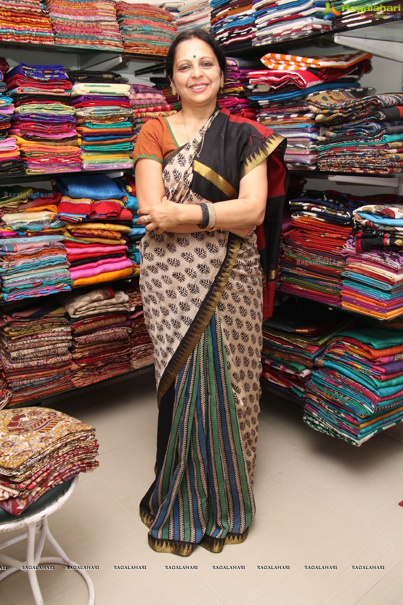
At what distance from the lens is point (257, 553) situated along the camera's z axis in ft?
6.11

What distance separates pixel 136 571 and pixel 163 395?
2.03ft

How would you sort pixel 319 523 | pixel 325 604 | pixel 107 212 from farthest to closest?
1. pixel 107 212
2. pixel 319 523
3. pixel 325 604

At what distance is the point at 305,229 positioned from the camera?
2346 mm

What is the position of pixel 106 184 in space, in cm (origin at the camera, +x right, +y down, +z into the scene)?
(-47, -59, 256)

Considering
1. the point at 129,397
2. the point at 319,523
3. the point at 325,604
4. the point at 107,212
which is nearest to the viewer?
the point at 325,604

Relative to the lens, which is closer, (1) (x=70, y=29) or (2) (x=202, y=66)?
(2) (x=202, y=66)

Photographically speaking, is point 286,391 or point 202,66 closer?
point 202,66

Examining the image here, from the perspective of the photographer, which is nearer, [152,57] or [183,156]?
[183,156]

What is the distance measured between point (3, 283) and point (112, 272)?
539mm

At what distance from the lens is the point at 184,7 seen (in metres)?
2.80

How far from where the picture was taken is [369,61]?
2273 mm

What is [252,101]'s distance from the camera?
2.54m

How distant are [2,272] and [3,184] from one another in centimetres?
56

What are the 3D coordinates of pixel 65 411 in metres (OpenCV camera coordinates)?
(-0.75, 0.60, 2.81)

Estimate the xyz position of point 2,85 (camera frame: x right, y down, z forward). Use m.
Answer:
(-0.82, -0.89, 2.11)

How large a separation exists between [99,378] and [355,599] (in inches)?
61.9

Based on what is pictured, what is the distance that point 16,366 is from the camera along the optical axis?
2.38 m

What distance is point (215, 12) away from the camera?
100 inches

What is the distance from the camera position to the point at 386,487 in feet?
7.14

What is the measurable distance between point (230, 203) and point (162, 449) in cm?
96

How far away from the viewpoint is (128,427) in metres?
2.68

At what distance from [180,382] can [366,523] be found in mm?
917
